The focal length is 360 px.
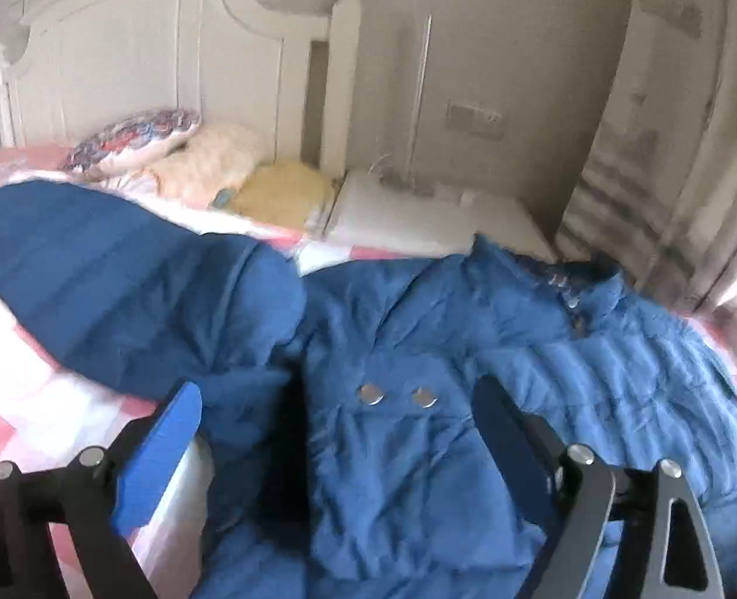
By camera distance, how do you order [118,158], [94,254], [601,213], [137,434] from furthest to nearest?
[601,213], [118,158], [94,254], [137,434]

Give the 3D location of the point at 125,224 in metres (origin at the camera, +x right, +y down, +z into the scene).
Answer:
(-0.221, -0.067, 0.271)

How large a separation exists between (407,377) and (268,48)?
0.912 meters

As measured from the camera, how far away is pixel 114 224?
10.42 inches

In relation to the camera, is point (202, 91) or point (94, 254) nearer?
point (94, 254)

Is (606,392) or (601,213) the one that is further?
(601,213)

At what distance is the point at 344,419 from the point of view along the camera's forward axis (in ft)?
0.611

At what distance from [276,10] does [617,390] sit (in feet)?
3.344

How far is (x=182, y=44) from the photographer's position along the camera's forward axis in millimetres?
714

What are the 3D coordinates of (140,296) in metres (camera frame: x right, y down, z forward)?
(-0.164, -0.001, 0.223)

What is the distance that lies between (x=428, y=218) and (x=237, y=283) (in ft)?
2.103

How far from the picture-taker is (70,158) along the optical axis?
59.0cm

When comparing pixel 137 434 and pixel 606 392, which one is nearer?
pixel 137 434

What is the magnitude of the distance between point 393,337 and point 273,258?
0.339 ft

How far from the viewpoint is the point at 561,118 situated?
844 mm

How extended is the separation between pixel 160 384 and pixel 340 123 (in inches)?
34.06

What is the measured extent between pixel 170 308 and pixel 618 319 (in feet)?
1.345

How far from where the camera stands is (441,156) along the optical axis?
95.4cm

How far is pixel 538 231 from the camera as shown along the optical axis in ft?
2.840

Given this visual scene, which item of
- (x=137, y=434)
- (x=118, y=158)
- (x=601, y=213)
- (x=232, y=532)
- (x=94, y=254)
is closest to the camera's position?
(x=137, y=434)

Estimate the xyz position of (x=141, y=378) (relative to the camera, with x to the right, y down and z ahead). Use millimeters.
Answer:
(-134, 49, 182)

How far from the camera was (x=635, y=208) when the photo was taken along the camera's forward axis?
641mm

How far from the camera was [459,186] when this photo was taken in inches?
39.45
